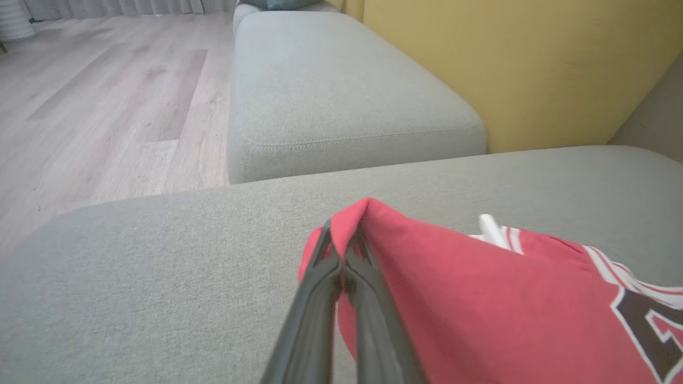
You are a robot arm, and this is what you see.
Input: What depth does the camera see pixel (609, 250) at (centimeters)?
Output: 26.5 centimeters
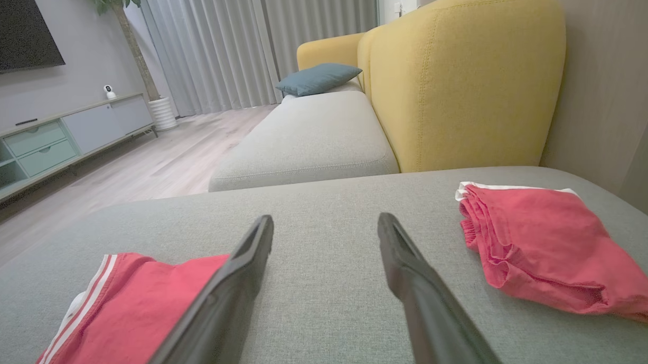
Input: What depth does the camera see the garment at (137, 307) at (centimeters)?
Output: 25.6 centimeters
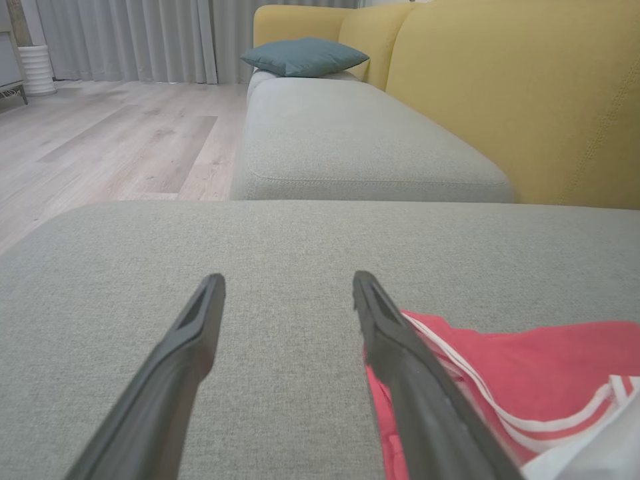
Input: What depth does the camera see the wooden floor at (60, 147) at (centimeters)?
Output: 152.1 centimeters
